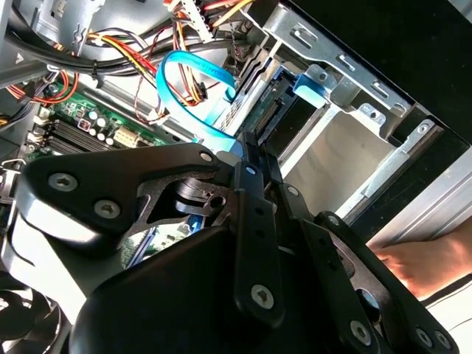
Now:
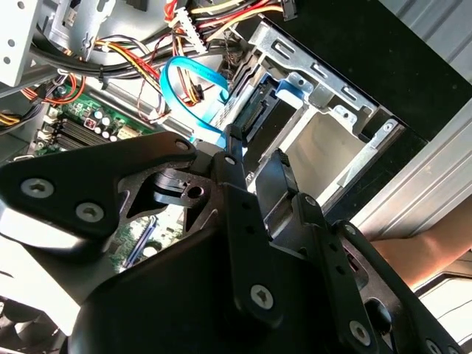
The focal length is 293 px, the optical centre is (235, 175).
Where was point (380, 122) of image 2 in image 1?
[414, 123]
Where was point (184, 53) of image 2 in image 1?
[186, 46]
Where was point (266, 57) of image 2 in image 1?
[281, 48]
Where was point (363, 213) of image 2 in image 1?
hidden
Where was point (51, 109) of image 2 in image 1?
[43, 109]
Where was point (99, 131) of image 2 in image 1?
[94, 133]
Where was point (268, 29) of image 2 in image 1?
[286, 11]
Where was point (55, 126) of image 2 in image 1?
[47, 128]
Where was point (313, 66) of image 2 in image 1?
[339, 57]
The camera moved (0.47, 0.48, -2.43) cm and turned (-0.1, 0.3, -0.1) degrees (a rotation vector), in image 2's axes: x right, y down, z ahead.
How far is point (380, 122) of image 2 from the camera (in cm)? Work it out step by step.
Same point in image 1: (414, 123)
Lens distortion: small
With the camera's turn undone = (414, 123) rotated by (0.1, -0.3, 0.1) degrees = (412, 123)
Shift in x = 412 − 380 = 32 px
Pixels from centre = 412 − 235 = 177 px
Depth = (focal length × move right − pixels from centre × move ahead) ÷ shift = (293 × 0.47 − 177 × (-2.43)) ÷ 32 = (137.71 − (-430.11)) ÷ 32 = 567.82 ÷ 32 = 17.7 cm
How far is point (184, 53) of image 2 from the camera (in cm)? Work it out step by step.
Same point in image 1: (186, 46)
Lens distortion: small
With the camera's turn undone = (186, 46) rotated by (0.1, -0.3, 0.1) degrees = (185, 45)
Shift in y = 45 − 53 = -8 px, too small to triangulate
Depth ≈ 23.6 cm
